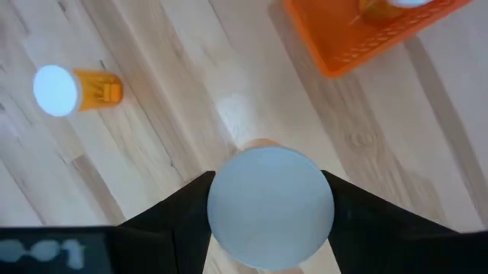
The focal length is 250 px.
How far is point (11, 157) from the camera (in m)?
0.326
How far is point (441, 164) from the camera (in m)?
0.225
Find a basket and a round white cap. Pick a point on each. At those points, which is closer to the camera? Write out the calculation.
Basket: at (345, 40), depth ≈ 21.8 cm
Round white cap: at (270, 206), depth ≈ 8.7 cm
Comparison: 8.7 < 21.8
Closer: round white cap
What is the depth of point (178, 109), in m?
0.265
